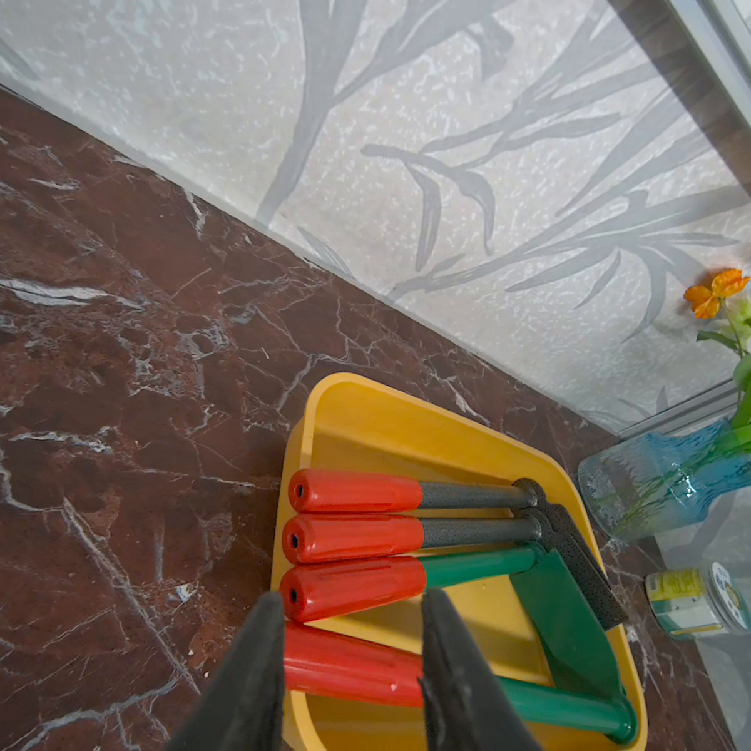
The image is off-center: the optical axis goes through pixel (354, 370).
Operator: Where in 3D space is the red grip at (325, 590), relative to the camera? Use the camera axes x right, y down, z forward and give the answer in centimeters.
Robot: (-1.5, 10.8, 22.4)
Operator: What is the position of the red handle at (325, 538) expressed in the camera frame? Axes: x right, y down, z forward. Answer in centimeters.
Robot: (-1.6, 8.7, 23.8)
